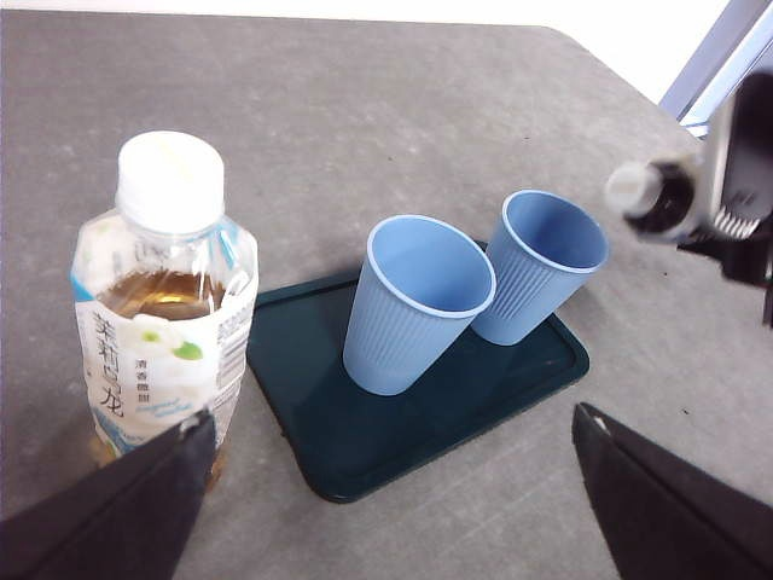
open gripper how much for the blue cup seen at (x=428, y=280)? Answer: 7.4 centimeters
